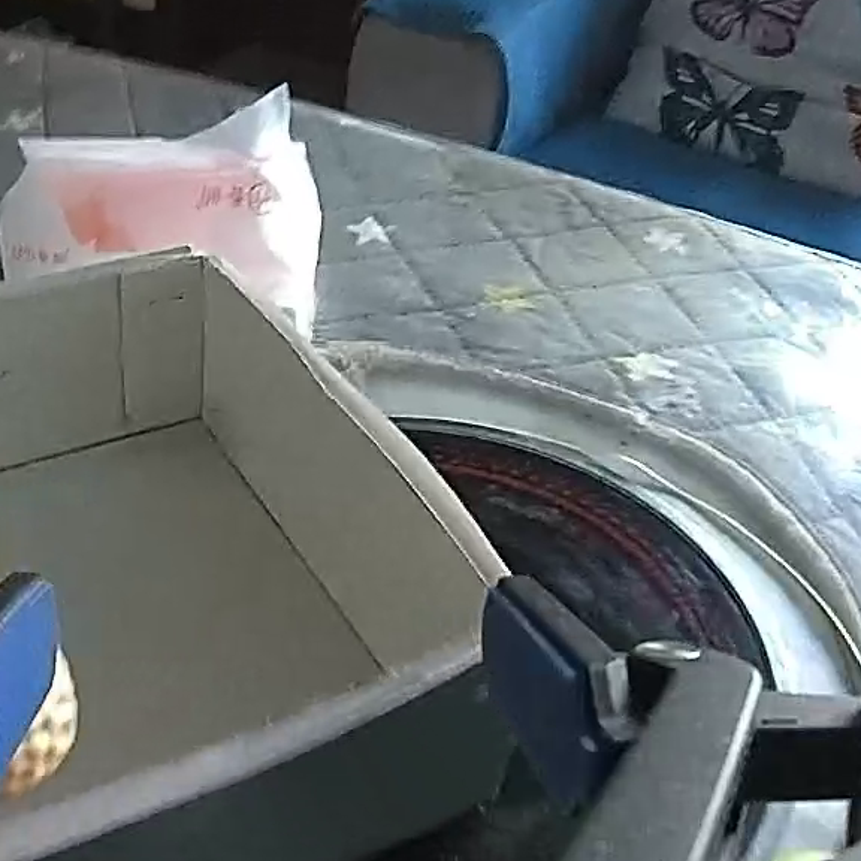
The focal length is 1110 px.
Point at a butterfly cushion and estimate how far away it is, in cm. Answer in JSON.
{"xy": [837, 32], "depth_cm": 135.4}
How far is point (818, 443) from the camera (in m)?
0.399
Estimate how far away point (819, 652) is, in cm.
31.3
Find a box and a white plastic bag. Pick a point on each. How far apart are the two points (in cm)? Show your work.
Box: pixel (272, 585), depth ≈ 34.1 cm
White plastic bag: pixel (232, 193), depth ≈ 44.4 cm
Offset across the image ≈ 13.5 cm
Depth offset = 44.4 − 34.1 = 10.3 cm
Distance = √(offset across the image² + depth offset²) = √(13.5² + 10.3²) = 17.0 cm
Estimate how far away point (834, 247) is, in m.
1.227
